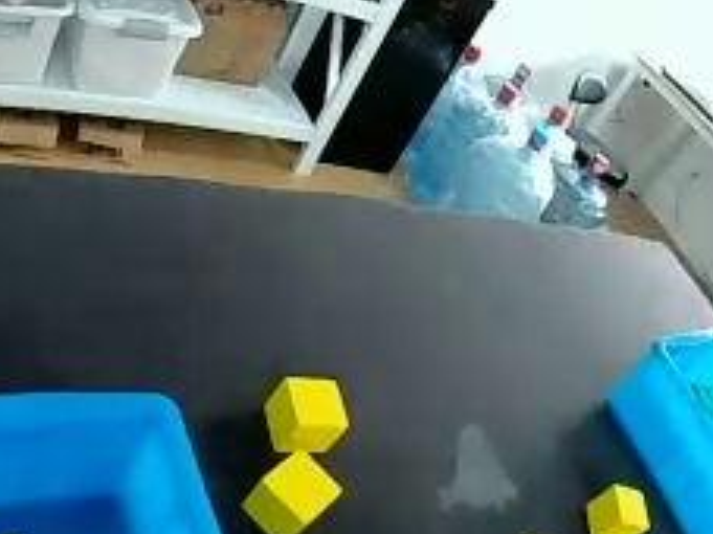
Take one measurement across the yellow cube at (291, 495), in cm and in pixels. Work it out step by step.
Physical span ≈ 4.1 cm
Opposite edges: (258, 525), (322, 469)
Apparent span = √((322 - 258)² + (525 - 469)²) = 85 px
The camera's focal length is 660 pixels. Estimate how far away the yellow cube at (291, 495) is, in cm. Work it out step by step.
Depth = focal length × physical span / apparent span = 660 × 4.1 / 85 = 31.8 cm
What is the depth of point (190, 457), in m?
0.242
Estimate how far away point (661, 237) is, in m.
2.853
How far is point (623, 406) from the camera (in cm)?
47.9
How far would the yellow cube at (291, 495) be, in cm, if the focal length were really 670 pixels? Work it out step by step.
Depth = focal length × physical span / apparent span = 670 × 4.1 / 85 = 32.3 cm
